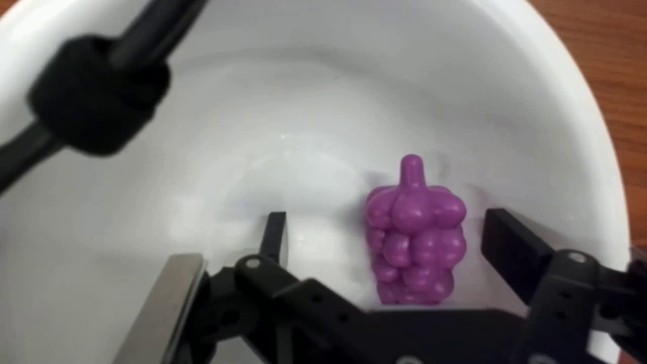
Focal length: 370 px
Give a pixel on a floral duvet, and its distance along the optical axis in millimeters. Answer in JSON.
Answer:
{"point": null, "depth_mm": null}
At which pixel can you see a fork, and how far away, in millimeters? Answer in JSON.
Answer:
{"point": null, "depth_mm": null}
